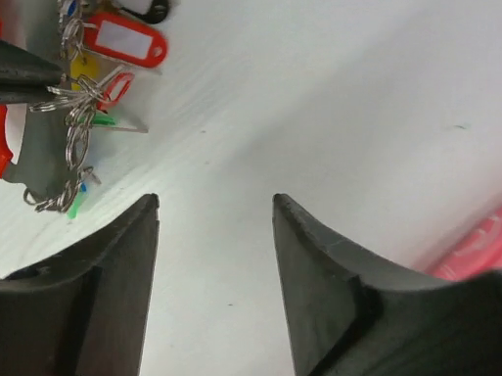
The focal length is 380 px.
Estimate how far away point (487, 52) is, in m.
0.244
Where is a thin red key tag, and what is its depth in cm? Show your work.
Position in the image: (115, 36)
Edge pixels: (119, 59), (132, 20)
Size in the image = √((132 - 119)² + (59 - 20)²) = 41 px
True size ≈ 2.3 cm
Distance from the camera = focal length · true size / size in the image = 380 · 2.3 / 41 = 21.3 cm
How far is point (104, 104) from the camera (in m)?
0.229
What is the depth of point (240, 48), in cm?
23.2
